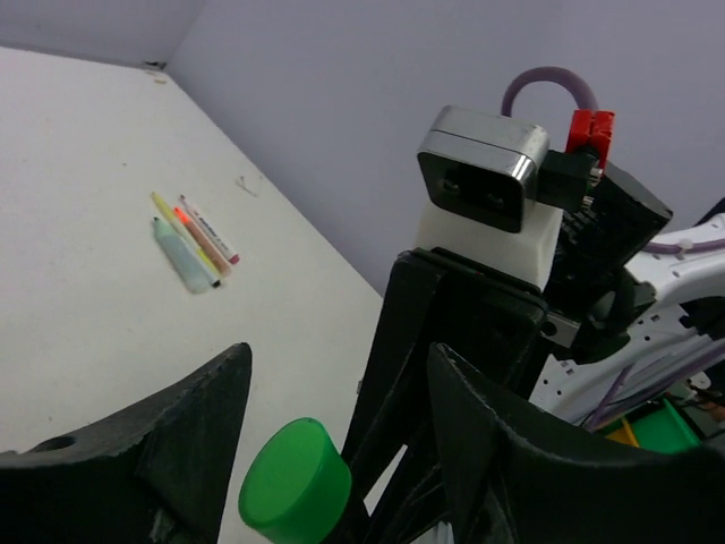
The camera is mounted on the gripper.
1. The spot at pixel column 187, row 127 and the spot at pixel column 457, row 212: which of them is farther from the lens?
The spot at pixel column 187, row 127
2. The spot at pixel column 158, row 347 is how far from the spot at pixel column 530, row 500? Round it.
40 centimetres
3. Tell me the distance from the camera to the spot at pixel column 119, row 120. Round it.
58 centimetres
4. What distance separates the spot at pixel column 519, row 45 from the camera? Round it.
68 centimetres
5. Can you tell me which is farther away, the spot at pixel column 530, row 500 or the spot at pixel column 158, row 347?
The spot at pixel column 158, row 347
